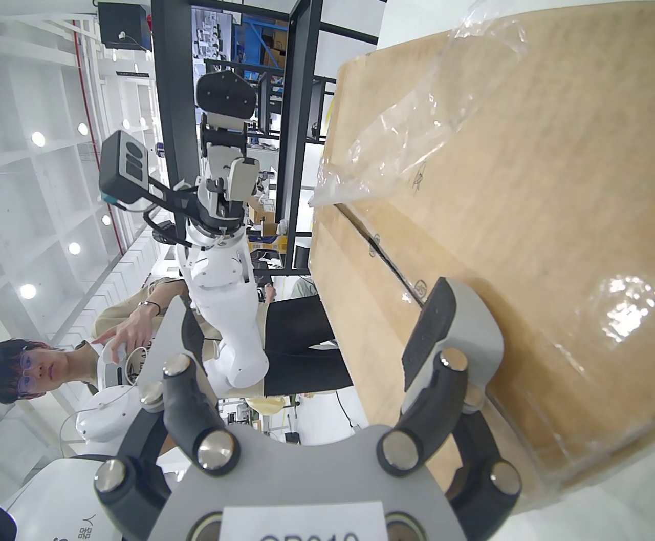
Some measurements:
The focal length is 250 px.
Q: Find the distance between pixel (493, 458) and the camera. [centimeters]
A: ~6.5 centimeters.
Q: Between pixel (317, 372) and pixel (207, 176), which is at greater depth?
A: Pixel (317, 372).
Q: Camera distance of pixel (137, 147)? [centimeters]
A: ~25.3 centimeters.
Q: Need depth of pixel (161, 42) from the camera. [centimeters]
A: ~49.7 centimeters.
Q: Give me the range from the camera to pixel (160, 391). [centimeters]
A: ~7.1 centimeters.
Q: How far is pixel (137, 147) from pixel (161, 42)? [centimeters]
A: ~46.8 centimeters.
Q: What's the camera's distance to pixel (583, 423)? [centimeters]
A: ~6.3 centimeters.
